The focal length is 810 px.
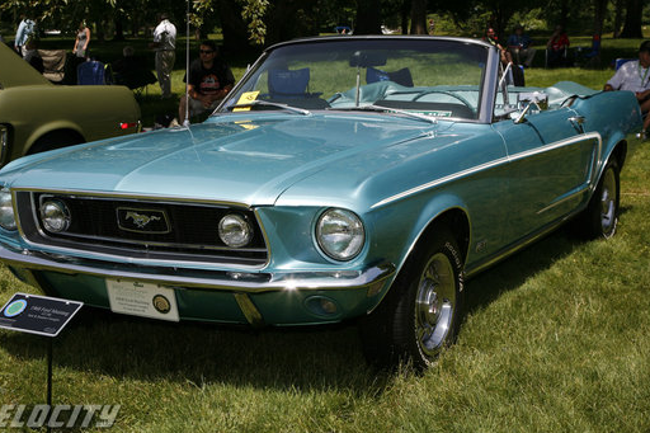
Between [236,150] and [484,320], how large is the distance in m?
1.59

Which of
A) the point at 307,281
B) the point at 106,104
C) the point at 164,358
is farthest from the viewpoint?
the point at 106,104

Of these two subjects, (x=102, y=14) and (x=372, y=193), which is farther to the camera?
(x=102, y=14)

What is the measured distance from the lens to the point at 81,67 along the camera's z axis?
13079 mm

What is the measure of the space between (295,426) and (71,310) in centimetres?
93

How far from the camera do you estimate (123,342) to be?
3968 millimetres

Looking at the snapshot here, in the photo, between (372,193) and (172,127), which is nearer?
(372,193)

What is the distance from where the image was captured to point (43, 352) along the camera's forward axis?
12.6 ft

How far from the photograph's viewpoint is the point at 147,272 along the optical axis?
309cm

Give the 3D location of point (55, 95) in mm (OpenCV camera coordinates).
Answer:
(-2081, -930, 6187)

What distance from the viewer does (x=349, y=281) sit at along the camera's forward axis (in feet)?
9.43

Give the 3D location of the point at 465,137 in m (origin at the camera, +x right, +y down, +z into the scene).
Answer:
(0.67, -0.38, 3.87)

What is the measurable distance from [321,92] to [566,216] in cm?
174

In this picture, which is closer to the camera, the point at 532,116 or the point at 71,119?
the point at 532,116

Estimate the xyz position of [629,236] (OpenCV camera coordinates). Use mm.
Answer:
(2221, 148, 5953)

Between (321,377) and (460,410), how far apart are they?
60cm

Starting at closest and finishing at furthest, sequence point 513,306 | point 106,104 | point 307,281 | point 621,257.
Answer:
point 307,281
point 513,306
point 621,257
point 106,104

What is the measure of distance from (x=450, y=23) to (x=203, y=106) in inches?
1672

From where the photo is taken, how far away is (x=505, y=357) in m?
3.65

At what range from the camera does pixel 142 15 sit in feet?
42.2

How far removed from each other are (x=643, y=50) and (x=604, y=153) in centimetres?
509

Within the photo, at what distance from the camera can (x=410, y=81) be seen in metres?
4.61

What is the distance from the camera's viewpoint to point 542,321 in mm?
4175
